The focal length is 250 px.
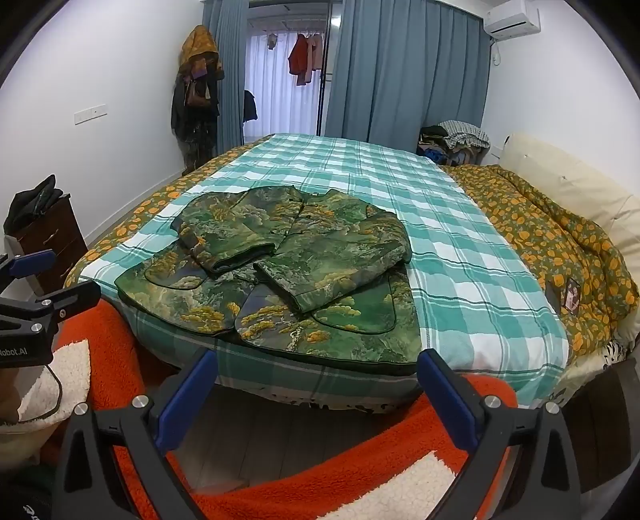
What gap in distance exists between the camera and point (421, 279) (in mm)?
514

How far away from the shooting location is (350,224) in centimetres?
62.6

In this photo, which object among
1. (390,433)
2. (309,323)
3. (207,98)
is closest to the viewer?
(390,433)

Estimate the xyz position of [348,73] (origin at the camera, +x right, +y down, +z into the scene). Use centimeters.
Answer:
(33.2, -208.6, 188.5)

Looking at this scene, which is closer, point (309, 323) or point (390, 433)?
point (390, 433)

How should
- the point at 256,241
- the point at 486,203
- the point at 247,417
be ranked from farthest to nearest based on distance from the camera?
the point at 486,203 → the point at 247,417 → the point at 256,241

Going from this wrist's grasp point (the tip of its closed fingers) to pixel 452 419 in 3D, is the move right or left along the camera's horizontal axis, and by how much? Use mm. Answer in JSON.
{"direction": "right", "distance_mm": 51}

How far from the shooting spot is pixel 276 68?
292.0 centimetres

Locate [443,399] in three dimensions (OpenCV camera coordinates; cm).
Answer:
(5.2, 5.1, 8.2)

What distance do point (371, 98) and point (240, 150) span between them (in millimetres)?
1683

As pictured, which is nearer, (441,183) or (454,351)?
(454,351)

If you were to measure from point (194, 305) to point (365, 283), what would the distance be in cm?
29.5

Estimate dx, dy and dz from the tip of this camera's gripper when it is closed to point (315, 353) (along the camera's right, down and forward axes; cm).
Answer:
(-0.2, 7.0, 19.5)

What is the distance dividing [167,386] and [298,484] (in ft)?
0.737

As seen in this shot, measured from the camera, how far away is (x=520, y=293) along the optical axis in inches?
20.07

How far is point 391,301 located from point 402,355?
0.112 metres

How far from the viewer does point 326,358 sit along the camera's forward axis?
0.322 metres

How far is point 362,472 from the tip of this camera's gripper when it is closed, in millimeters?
180

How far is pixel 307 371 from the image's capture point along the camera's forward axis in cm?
35.6

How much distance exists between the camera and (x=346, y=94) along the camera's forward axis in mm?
2042

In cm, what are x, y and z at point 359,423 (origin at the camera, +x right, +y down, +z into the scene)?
(14.2, 48.8, 70.0)

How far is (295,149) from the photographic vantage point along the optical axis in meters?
1.361

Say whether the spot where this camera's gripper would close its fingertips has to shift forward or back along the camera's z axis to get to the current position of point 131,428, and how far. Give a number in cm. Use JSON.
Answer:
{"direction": "back", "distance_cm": 7.9}

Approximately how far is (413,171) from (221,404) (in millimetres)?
1522

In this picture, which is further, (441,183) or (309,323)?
(441,183)

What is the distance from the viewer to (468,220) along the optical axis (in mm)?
851

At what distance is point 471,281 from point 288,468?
741 millimetres
